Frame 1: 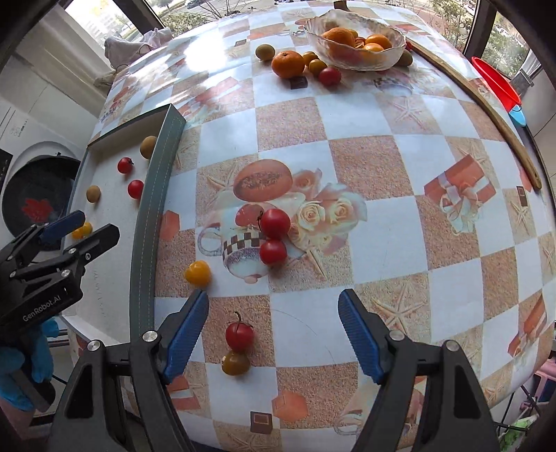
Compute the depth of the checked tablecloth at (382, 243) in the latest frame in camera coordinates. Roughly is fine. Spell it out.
Fifteen centimetres

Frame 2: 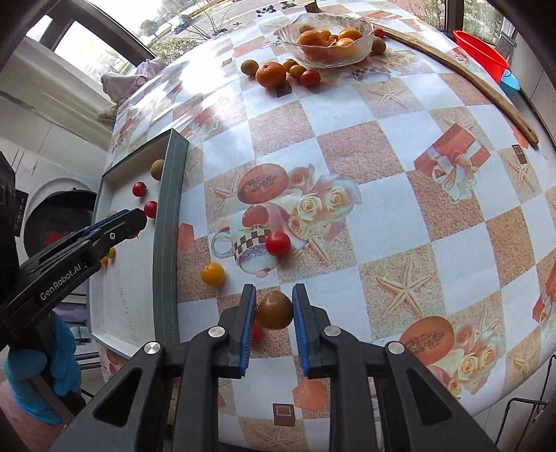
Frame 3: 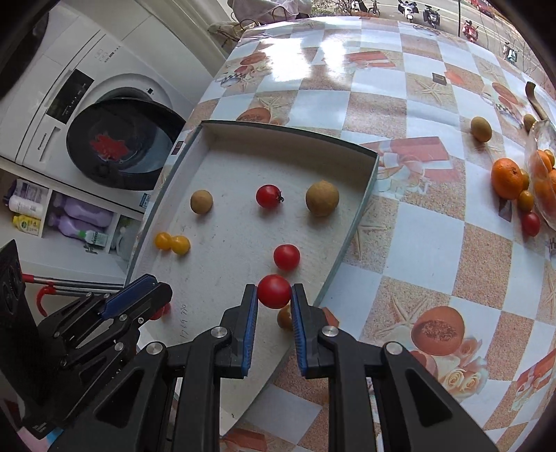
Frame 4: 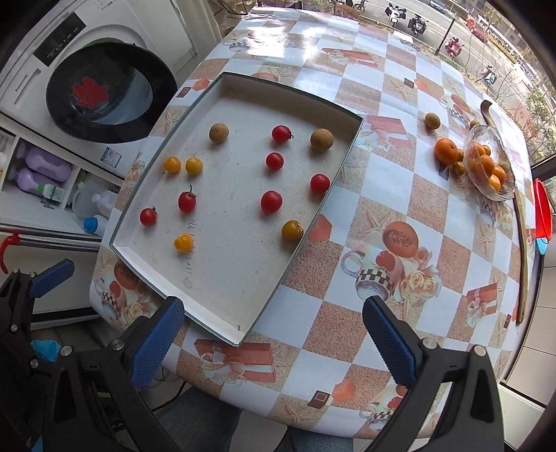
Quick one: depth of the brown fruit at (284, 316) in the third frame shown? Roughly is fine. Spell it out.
Fifteen centimetres

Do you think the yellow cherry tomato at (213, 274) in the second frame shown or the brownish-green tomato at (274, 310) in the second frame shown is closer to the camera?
The brownish-green tomato

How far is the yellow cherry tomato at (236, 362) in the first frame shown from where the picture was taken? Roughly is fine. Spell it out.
Fourteen centimetres

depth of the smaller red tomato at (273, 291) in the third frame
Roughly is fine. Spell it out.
Eleven centimetres

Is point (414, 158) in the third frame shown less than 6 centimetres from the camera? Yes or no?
No

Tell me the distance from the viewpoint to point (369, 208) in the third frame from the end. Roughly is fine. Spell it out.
Sixteen centimetres

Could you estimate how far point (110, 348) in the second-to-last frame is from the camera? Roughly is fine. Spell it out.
Nine centimetres

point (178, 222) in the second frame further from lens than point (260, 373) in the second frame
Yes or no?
Yes

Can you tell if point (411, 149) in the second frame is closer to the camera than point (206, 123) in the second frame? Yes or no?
Yes

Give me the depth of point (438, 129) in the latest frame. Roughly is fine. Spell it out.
Twenty-three centimetres

